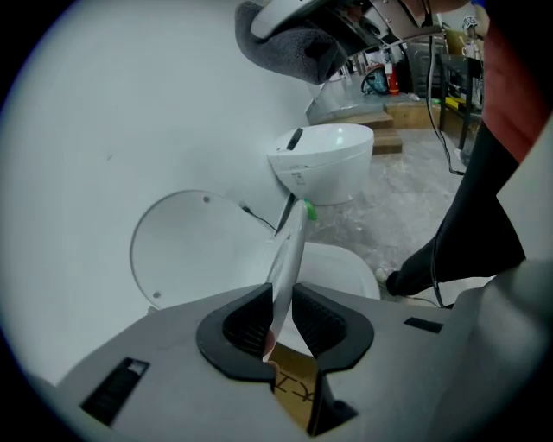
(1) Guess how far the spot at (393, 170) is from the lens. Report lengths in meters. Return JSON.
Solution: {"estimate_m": 0.814}
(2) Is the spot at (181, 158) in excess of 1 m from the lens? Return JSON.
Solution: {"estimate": false}
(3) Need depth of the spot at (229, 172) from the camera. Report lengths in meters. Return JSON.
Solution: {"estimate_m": 0.627}
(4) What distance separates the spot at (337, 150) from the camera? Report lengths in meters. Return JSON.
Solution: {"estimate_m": 0.571}
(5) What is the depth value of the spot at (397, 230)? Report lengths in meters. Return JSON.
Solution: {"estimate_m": 0.622}
